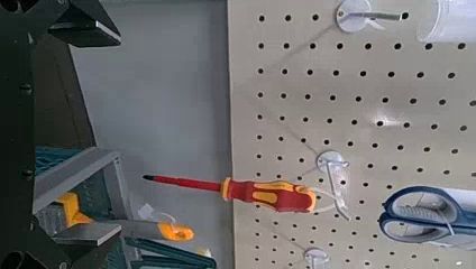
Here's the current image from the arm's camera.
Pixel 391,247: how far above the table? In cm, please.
3.0
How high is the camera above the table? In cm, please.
32.9
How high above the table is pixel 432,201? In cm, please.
11.0
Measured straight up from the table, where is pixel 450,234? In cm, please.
11.7
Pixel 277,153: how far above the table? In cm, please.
3.0
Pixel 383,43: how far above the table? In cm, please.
3.0
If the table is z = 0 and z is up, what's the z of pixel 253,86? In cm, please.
3.0
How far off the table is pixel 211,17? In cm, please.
0.0
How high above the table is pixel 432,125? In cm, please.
3.0
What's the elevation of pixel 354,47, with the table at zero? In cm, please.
3.1
